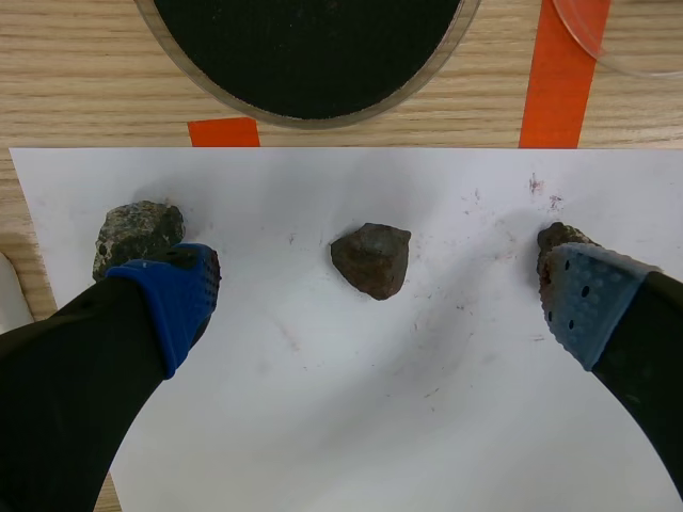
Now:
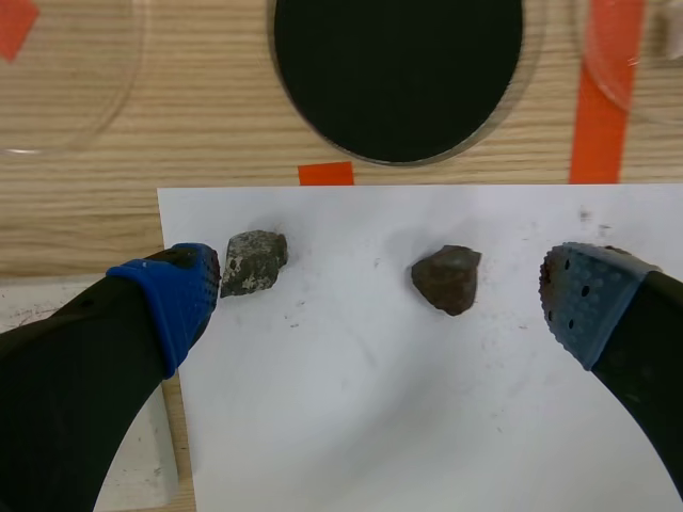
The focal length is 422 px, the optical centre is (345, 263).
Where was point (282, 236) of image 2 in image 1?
[174, 208]
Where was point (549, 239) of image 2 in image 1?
[492, 212]
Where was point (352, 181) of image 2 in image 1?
[258, 142]
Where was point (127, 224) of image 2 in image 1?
out of view
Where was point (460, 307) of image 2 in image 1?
[384, 293]
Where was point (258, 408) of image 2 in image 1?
[170, 392]
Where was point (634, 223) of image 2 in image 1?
[591, 195]
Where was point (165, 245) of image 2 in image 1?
[36, 219]
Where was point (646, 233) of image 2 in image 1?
[603, 206]
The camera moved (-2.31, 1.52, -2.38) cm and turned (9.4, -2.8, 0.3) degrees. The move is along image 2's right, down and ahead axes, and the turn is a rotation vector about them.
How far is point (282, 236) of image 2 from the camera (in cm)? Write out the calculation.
Match in image 1: (174, 208)
Lens distortion: small
With the camera's turn undone = (174, 208) rotated by (-9.4, 2.8, -0.3) degrees = (199, 279)
Shift in x = 199 - 282 = -83 px
Pixels from centre = 199 - 345 = -146 px
Depth = (focal length * move right - pixels from centre * move ahead) / shift = (422 * (-2.31) - (-146) * (-2.38)) / (-83) = (-974.82 - 347.48) / (-83) = -1322.3 / (-83) = 15.9 cm
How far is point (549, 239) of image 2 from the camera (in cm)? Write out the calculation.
Match in image 1: (492, 212)
Lens distortion: small
With the camera's turn undone = (492, 212) rotated by (-9.4, 2.8, -0.3) degrees = (514, 280)
Shift in y = 280 - 239 = 41 px
Pixels from centre = 280 - 263 = 17 px
Depth = (focal length * move down - pixels from centre * move ahead) / shift = (422 * 1.52 - 17 * (-2.38)) / 41 = (641.44 - (-40.46)) / 41 = 681.9 / 41 = 16.6 cm
